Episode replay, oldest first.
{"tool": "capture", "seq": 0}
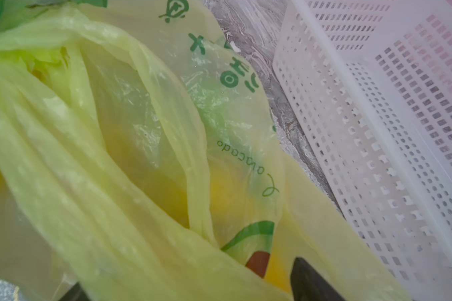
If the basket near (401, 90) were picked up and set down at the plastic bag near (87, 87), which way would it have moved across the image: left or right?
left
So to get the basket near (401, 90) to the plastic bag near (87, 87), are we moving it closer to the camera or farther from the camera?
closer
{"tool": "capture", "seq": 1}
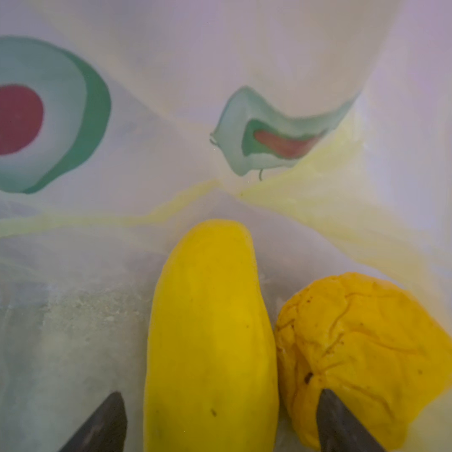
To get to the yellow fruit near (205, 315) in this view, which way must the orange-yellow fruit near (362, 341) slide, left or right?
left
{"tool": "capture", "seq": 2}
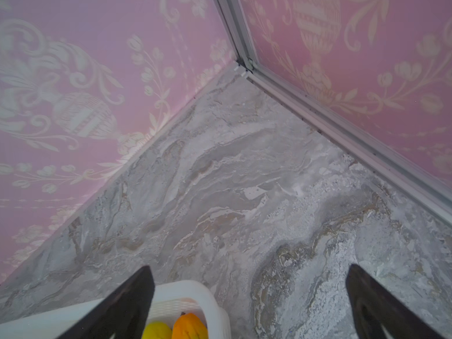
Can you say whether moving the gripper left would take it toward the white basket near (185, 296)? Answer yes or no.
yes
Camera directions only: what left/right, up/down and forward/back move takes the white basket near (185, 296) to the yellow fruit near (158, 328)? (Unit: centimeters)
left: 6 cm; down: 8 cm; forward: 7 cm
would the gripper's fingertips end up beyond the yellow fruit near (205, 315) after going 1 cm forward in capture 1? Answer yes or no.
no
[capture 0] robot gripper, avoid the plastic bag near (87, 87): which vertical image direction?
down
